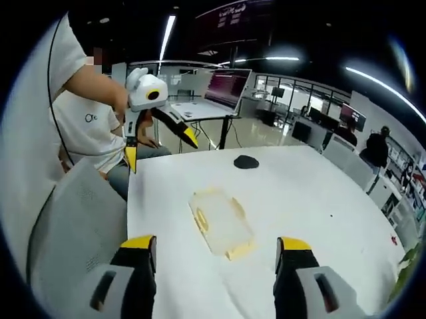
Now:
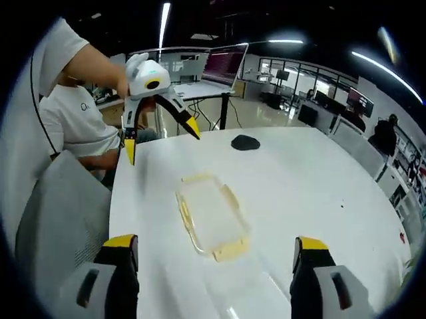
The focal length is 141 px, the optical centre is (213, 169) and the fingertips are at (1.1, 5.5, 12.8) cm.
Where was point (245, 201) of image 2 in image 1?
[249, 211]
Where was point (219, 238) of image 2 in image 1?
[231, 241]
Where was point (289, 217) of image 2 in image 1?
[286, 224]
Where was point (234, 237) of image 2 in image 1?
[243, 240]
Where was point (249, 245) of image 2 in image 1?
[255, 247]
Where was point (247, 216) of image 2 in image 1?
[251, 223]
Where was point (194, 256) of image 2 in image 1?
[209, 255]
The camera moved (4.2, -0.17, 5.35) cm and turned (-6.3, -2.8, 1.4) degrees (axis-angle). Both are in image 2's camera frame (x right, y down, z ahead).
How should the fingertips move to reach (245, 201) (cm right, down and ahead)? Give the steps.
Same point in image 1: (249, 211)
Lens distortion: too large to triangulate
Depth by eye ≈ 30.2 cm
Right of the camera ≈ 7.0 cm
Down from the camera ≈ 7.2 cm
Offset = (right, down, depth) - fingertips = (7.0, 7.2, 30.2) - (1.1, 5.5, 12.8) = (5.9, 1.7, 17.4) cm
Between the fingers? no
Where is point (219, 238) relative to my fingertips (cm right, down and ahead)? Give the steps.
Same point in image 1: (231, 241)
Lens distortion: small
Corrected for the turn = (231, 241) rotated by (6.3, 2.8, -1.4) degrees = (239, 222)
Parallax in x = 239 - 219 = 20 px
Pixels from centre = 239 - 213 = 26 px
Depth = (focal length × move right - pixels from centre × move ahead) / parallax = (141 × 4.2 - 26 × 5.35) / 20 = (592.2 - 139.1) / 20 = 453.1 / 20 = 22.7 cm
Right of the camera ≈ 1.1 cm
Down from the camera ≈ 12.3 cm
Offset = (right, down, depth) - fingertips = (1.1, 12.3, 22.7) - (1.1, 5.5, 12.8) = (0.0, 6.8, 9.9) cm
Between the fingers? no
